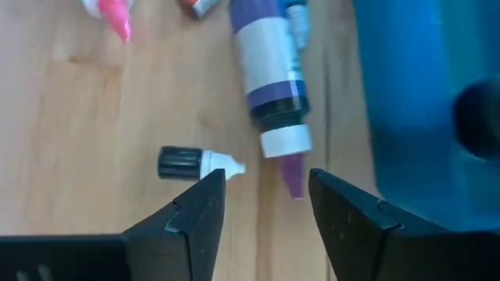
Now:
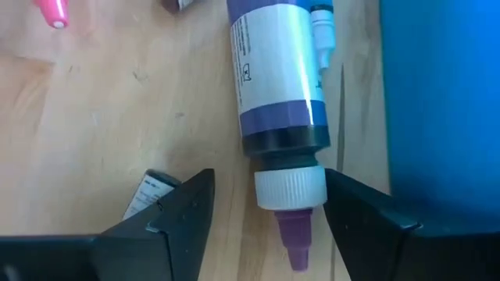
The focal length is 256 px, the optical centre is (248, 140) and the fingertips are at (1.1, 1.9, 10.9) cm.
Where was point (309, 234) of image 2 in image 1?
[302, 169]
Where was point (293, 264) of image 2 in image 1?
[292, 193]
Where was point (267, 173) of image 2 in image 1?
[268, 133]
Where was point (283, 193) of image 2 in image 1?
[281, 145]
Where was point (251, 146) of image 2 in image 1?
[255, 115]
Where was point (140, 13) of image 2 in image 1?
[173, 24]
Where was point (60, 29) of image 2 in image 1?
[126, 42]
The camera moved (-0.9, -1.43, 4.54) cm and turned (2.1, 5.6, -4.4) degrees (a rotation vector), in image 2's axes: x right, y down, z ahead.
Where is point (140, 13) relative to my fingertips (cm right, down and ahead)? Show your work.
Match in image 1: (173, 24)
Lens distortion: small, but the parallax is too slight for a reliable depth
Depth ≈ 11.7 cm
Right of the camera = (x − centre x) × depth ÷ focal length = (140 − 248) × 11.7 ÷ 256 = -4.9 cm
Down from the camera = (y − centre y) × depth ÷ focal length = (13 − 140) × 11.7 ÷ 256 = -5.8 cm
From the fingertips = (right, down, depth) − fingertips = (-4.9, -5.8, 11.7) − (1.1, 1.9, 10.9) = (-6.0, -7.7, 0.8) cm
Would the fingertips close on that exact spot? no
